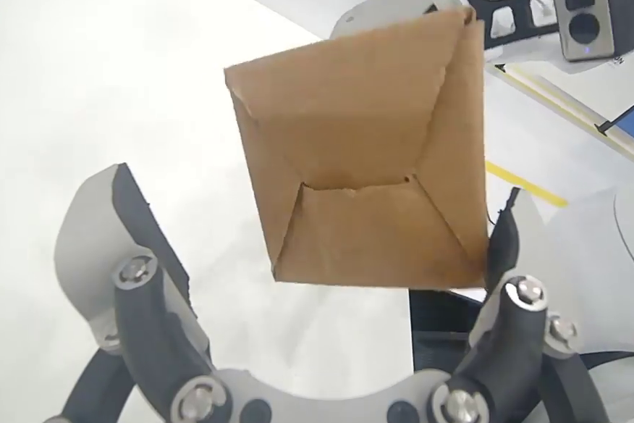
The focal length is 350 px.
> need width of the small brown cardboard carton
3.1in
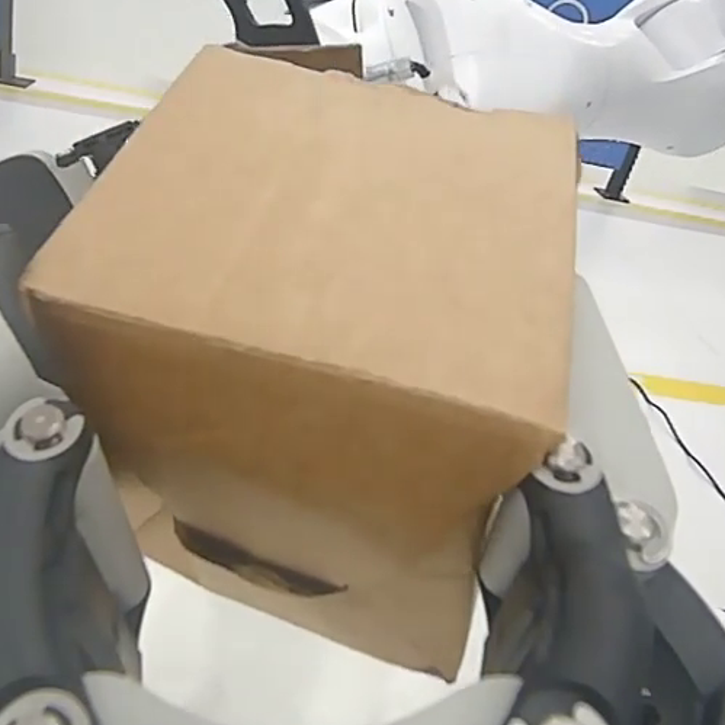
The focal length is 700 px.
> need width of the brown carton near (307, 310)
2.9in
